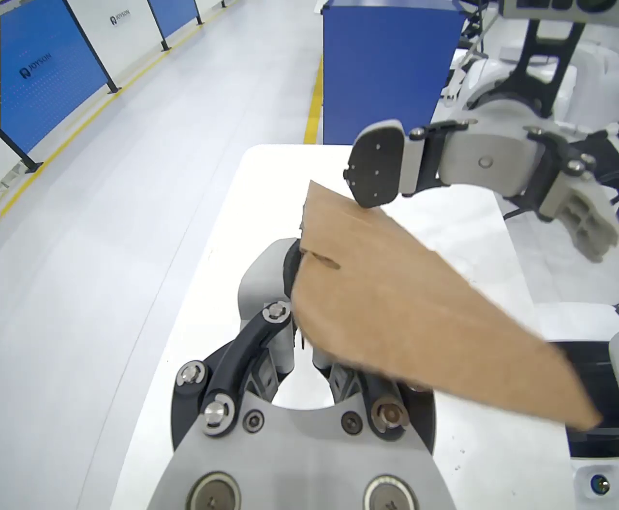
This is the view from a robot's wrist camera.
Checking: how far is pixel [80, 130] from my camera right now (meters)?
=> 2.112
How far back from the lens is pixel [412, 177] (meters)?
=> 0.166
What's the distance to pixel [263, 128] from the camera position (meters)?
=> 1.900
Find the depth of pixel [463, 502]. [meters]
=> 0.246
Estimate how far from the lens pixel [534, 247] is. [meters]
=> 1.154
